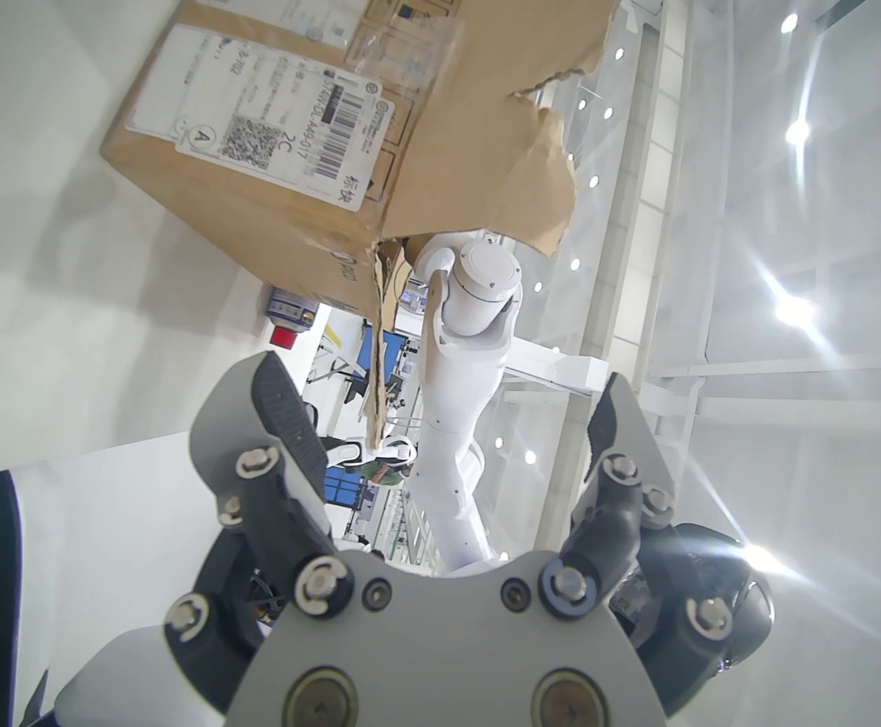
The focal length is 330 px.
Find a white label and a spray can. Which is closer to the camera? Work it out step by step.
White label: at (301, 124), depth ≈ 18.2 cm
Spray can: at (292, 311), depth ≈ 46.4 cm
Comparison: 18.2 < 46.4
Closer: white label
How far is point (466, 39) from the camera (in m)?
0.183
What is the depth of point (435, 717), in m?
0.046
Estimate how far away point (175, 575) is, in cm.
41.5
